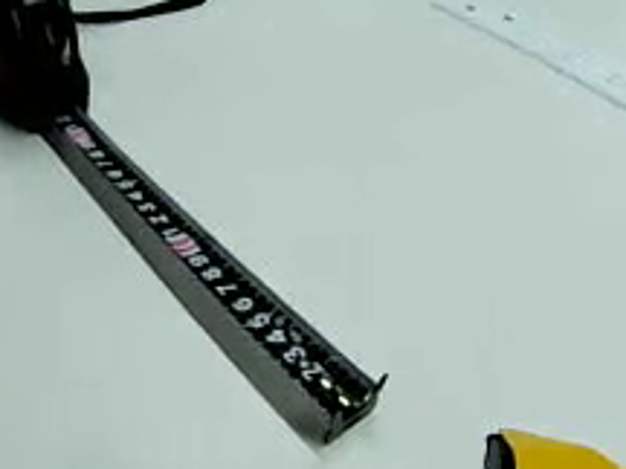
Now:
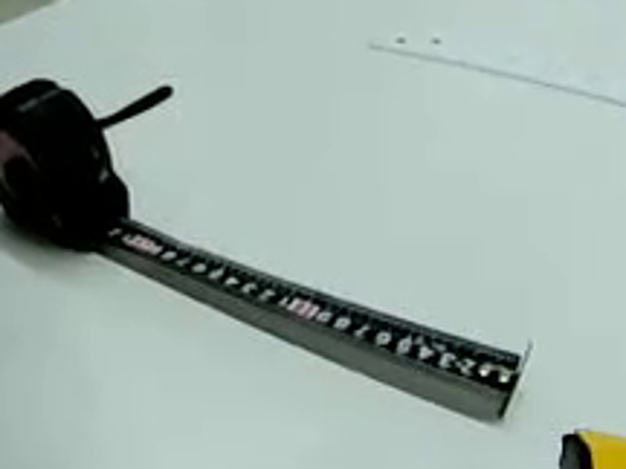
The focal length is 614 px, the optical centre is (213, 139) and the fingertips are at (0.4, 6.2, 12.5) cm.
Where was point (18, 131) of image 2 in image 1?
out of view
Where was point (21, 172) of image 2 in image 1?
out of view
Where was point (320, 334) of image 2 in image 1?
[185, 276]
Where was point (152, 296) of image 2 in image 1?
[63, 187]
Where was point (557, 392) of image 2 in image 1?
[409, 440]
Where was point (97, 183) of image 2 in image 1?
[54, 69]
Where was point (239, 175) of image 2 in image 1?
[218, 97]
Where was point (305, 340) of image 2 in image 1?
[170, 277]
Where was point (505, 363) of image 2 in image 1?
[353, 385]
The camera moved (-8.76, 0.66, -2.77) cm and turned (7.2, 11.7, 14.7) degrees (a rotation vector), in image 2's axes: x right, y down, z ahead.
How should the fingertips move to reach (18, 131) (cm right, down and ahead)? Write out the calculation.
Same point in image 1: out of view, so can't triangulate
Estimated depth ≈ 31.5 cm
Right of the camera ≈ -10.4 cm
Down from the camera ≈ -0.4 cm
Offset = (right, down, depth) − fingertips = (-10.4, -0.4, 31.5) − (0.4, 6.2, 12.5) = (-10.8, -6.6, 19.0) cm
Between the fingers? no
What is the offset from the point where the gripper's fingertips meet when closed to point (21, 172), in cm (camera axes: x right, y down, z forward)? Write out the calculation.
Same point in image 1: out of view, so can't triangulate
Estimated depth ≈ 33.0 cm
Right of the camera ≈ -10.7 cm
Down from the camera ≈ 1.8 cm
Offset = (right, down, depth) − fingertips = (-10.7, 1.8, 33.0) − (0.4, 6.2, 12.5) = (-11.1, -4.4, 20.5) cm
Between the fingers? no
